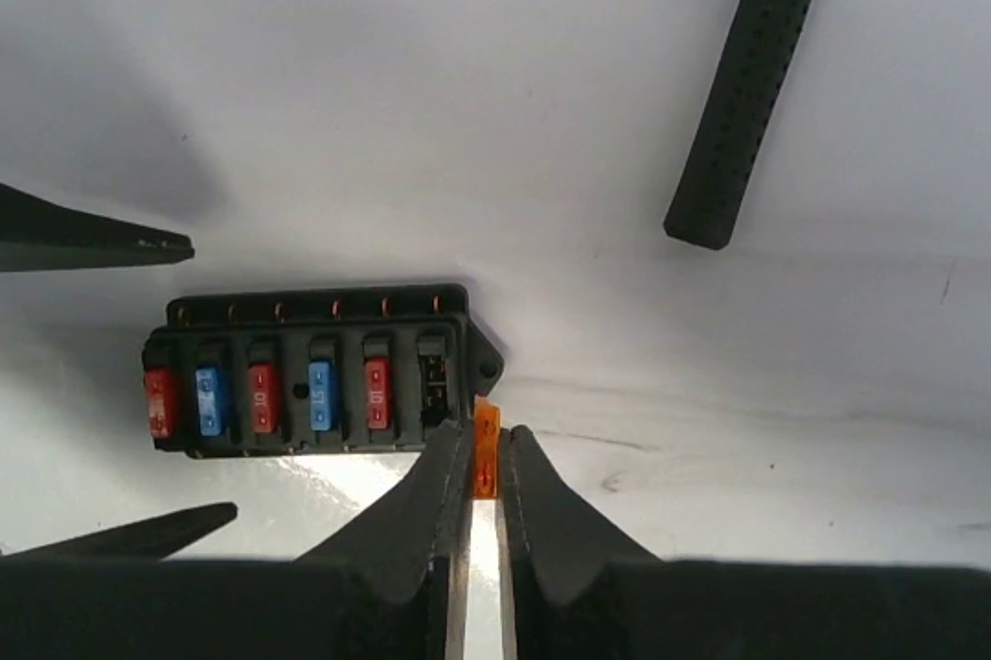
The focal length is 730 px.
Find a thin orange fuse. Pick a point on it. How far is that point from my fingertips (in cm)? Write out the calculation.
Where the fingertips would meet: pixel (470, 440), depth ~ 14.9 cm
Thin orange fuse: pixel (486, 451), depth ~ 14.4 cm
Forward = object depth - fingertip depth = 14.4 - 14.9 = -0.5 cm
Right of the fingertips ~ 0.3 cm
Down from the fingertips ~ 0.2 cm
Distance = sqrt(forward**2 + right**2 + down**2) = sqrt((-0.5)**2 + 0.3**2 + 0.2**2) = 0.6 cm
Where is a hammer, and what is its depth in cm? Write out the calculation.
Position in the image: (751, 81)
Edge pixels: (722, 61), (781, 81)
Size in pixels = sqrt((781 - 722)**2 + (81 - 61)**2) = 62 px
Actual size ~ 1.7 cm
Distance from the camera = focal length * actual size / size in pixels = 730 * 1.7 / 62 = 20.0 cm
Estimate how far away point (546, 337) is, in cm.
22.7
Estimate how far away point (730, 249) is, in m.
0.220
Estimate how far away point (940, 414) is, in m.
0.227
